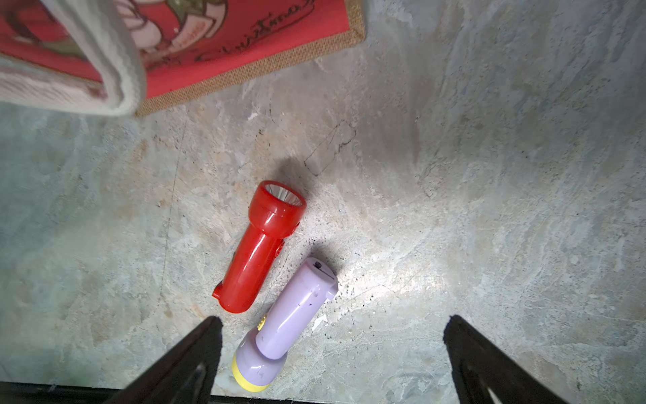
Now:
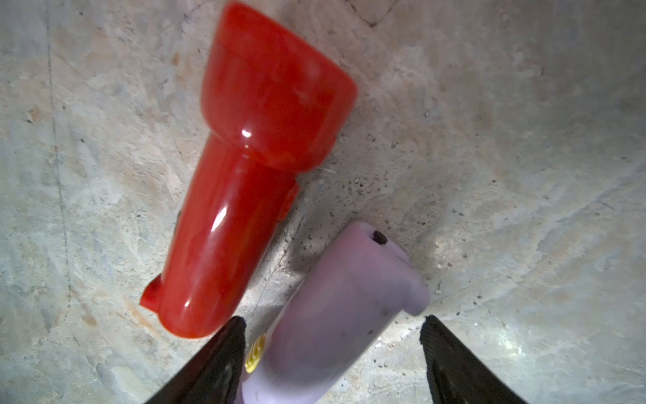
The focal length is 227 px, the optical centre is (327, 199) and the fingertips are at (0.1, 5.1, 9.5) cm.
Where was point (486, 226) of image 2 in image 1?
[370, 260]
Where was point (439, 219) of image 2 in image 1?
[349, 257]
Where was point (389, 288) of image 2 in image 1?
[319, 286]
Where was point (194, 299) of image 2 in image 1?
[238, 292]
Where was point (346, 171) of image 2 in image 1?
[307, 234]
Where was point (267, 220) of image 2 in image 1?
[270, 257]
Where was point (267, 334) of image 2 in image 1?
[266, 314]
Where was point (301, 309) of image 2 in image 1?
[283, 297]
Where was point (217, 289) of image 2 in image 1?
[248, 288]
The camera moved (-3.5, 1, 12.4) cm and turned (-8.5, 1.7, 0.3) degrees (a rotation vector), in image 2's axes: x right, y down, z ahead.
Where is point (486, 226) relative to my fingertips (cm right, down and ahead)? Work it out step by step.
In image 1: (370, 260)
Lens distortion: small
Without the rotation = (370, 260) rotated by (8.5, -1.7, -0.3) degrees = (362, 225)
Shift in x = 362 - 486 = -124 px
Pixels from centre = 362 - 327 = 35 px
Depth = (focal length * move right - pixels from centre * move ahead) / shift = (227 * (-3.5) - 35 * 12.4) / (-124) = (-794.5 - 434) / (-124) = -1228.5 / (-124) = 9.9 cm
Right of the camera = (x - centre x) * depth / focal length = (486 - 327) * 9.9 / 227 = 6.9 cm
Down from the camera = (y - centre y) * depth / focal length = (226 - 199) * 9.9 / 227 = 1.2 cm
Offset = (right, down, depth) - fingertips = (6.9, 1.2, 9.9) - (0.1, 5.1, 9.5) = (6.8, -3.9, 0.4) cm
If I closed now, would that point be between the fingertips? no
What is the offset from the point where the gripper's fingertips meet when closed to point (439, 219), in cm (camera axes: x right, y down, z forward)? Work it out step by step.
In image 1: (349, 257)
Lens distortion: small
Without the rotation = (349, 257) rotated by (8.5, -1.7, -0.3) degrees = (342, 222)
Shift in x = 342 - 439 = -97 px
Pixels from centre = 342 - 327 = 15 px
Depth = (focal length * move right - pixels from centre * move ahead) / shift = (227 * (-3.5) - 15 * 12.4) / (-97) = (-794.5 - 186) / (-97) = -980.5 / (-97) = 10.1 cm
Right of the camera = (x - centre x) * depth / focal length = (439 - 327) * 10.1 / 227 = 5.0 cm
Down from the camera = (y - centre y) * depth / focal length = (219 - 199) * 10.1 / 227 = 0.9 cm
Offset = (right, down, depth) - fingertips = (5.0, 0.9, 10.1) - (0.1, 5.1, 9.5) = (4.9, -4.2, 0.6) cm
If I closed now, would that point be between the fingertips? no
